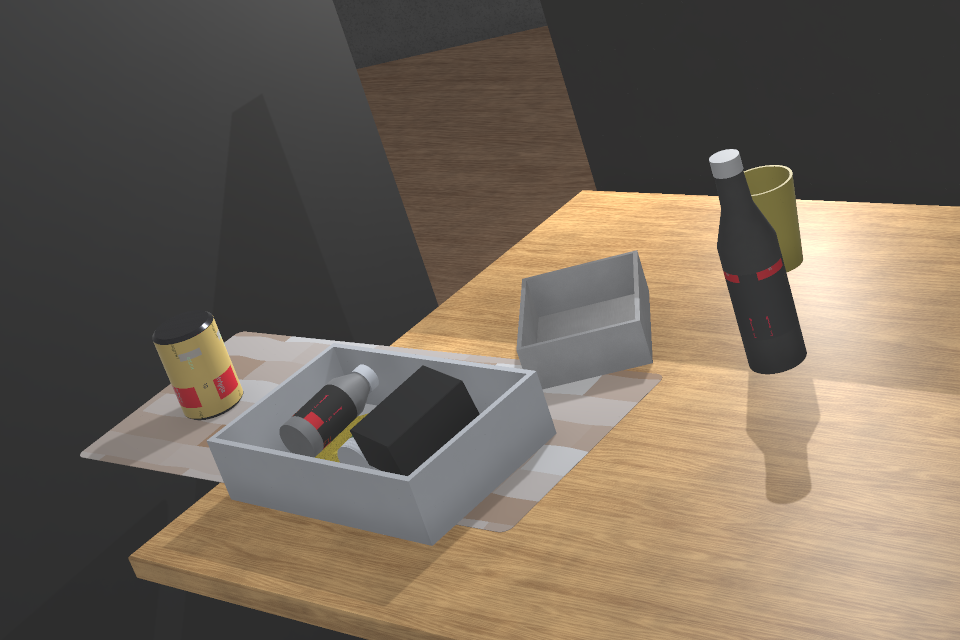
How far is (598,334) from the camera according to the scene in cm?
204.2

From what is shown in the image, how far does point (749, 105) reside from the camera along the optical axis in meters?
2.33

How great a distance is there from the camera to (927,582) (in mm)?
1586

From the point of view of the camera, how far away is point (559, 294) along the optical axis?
2211 millimetres

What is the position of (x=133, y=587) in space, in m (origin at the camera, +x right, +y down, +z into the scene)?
(-0.442, 0.341, 2.482)

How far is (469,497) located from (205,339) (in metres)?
0.47

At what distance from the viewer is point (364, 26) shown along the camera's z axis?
18.814 ft

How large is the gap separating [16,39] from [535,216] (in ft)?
7.33

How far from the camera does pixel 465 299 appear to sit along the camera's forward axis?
233.7cm

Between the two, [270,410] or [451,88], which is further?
[451,88]

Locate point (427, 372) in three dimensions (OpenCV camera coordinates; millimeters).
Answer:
(-53, 53, 1946)

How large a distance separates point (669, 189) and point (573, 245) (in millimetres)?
180

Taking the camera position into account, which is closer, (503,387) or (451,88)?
(503,387)

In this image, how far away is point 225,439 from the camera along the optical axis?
6.707 ft

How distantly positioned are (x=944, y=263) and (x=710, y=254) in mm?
294

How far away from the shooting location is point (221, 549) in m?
1.98

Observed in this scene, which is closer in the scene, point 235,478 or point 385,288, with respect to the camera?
point 235,478
